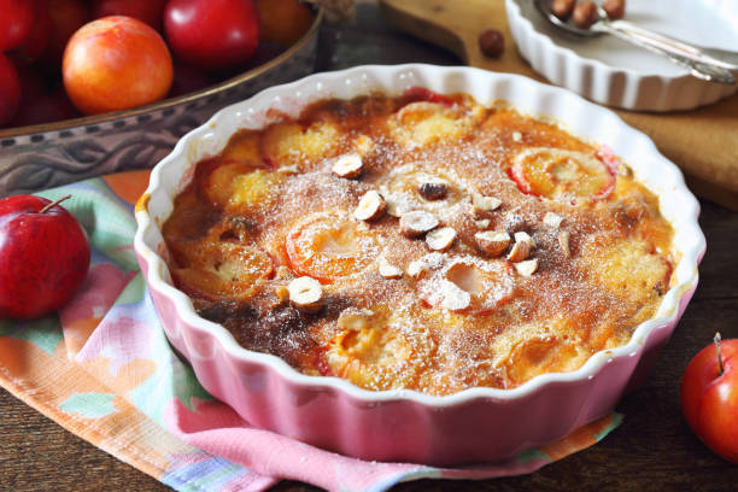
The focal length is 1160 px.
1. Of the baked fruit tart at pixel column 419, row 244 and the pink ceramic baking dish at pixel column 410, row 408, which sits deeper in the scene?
the baked fruit tart
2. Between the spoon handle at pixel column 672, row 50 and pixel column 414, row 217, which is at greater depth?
the spoon handle at pixel column 672, row 50
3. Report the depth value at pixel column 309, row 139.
about 595 mm
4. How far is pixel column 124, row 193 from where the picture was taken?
about 593 mm
